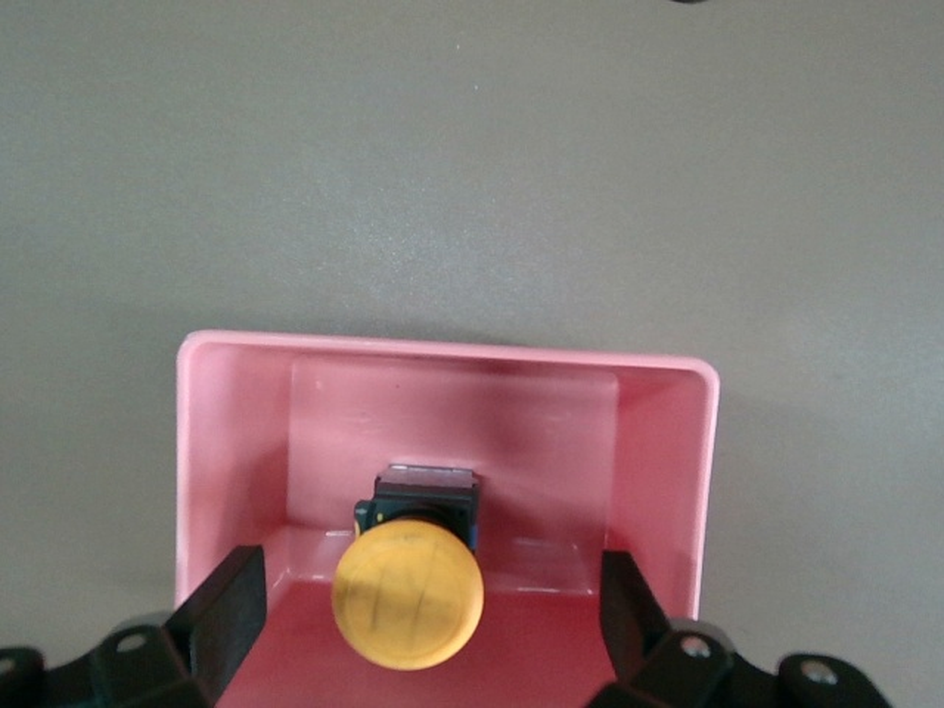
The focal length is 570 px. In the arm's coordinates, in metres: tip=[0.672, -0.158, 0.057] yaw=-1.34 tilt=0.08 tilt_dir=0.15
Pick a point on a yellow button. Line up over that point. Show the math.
Yellow button: at (407, 596)
Where the gripper would land: (438, 564)
Offset right in the image ≈ -0.006 m
Offset up in the image ≈ -0.001 m
Image right, in the arm's axes = (cos(yaw), sin(yaw)) = (cos(-1.34), sin(-1.34)) = (0.229, -0.973)
Image up, in the arm's axes = (-sin(yaw), cos(yaw)) = (0.973, 0.229)
Move = offset right × image right + offset up × image up = -0.006 × (0.229, -0.973) + (-0.001) × (0.973, 0.229) = (-0.002, 0.006) m
Goal = tip + move = (0.672, -0.158) + (-0.002, 0.006) = (0.670, -0.152) m
Length of the move = √((-0.002)² + 0.006²) = 0.006 m
Already lined up (within 0.02 m)? 0.006 < 0.02, so yes
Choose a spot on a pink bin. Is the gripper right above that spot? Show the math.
Pink bin: at (221, 443)
Where the gripper would land: (438, 564)
Offset right in the image ≈ -0.064 m
Offset up in the image ≈ 0.034 m
Image right, in the arm's axes = (cos(yaw), sin(yaw)) = (cos(-1.34), sin(-1.34)) = (0.229, -0.973)
Image up, in the arm's axes = (-sin(yaw), cos(yaw)) = (0.973, 0.229)
Move = offset right × image right + offset up × image up = -0.064 × (0.229, -0.973) + 0.034 × (0.973, 0.229) = (0.018, 0.070) m
Goal = tip + move = (0.672, -0.158) + (0.018, 0.070) = (0.690, -0.088) m
Length of the move = √(0.018² + 0.070²) = 0.072 m
Lined up (within 0.02 m)? 0.072 ≥ 0.02, so no
